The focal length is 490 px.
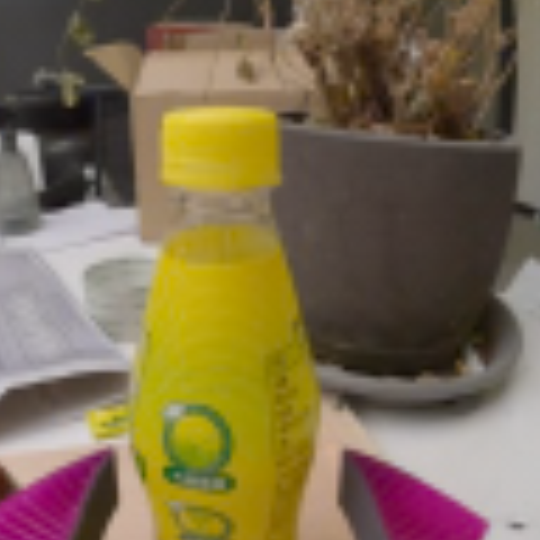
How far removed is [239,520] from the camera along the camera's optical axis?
0.137m

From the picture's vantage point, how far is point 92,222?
0.776 metres

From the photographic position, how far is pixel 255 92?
24.11 inches

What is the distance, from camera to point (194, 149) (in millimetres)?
108

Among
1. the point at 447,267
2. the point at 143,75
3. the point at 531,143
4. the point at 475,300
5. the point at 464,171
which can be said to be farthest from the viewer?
the point at 531,143

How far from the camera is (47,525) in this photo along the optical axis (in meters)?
0.104

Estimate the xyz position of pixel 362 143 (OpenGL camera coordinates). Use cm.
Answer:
(6.1, 8.1, -30.8)

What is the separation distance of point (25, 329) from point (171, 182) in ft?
1.249

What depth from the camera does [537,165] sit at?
355.8 cm

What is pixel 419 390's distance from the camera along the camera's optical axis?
13.01 inches

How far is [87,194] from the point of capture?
58.07 inches

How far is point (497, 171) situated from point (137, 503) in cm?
32.6

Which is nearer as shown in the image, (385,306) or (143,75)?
(385,306)

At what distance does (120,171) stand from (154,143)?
4.764 feet

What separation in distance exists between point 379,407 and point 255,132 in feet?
1.019

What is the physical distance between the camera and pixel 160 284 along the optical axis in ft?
0.400

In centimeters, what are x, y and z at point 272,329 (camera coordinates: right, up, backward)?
(0.1, -1.4, -12.1)

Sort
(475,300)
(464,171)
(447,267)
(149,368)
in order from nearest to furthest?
(149,368)
(464,171)
(447,267)
(475,300)

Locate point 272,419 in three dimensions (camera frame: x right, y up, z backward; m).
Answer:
(0.001, -0.039, -0.124)

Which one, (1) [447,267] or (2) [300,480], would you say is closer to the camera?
(2) [300,480]

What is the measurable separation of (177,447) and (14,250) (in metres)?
0.605

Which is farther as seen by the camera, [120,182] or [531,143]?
[531,143]

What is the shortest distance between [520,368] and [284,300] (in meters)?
0.389
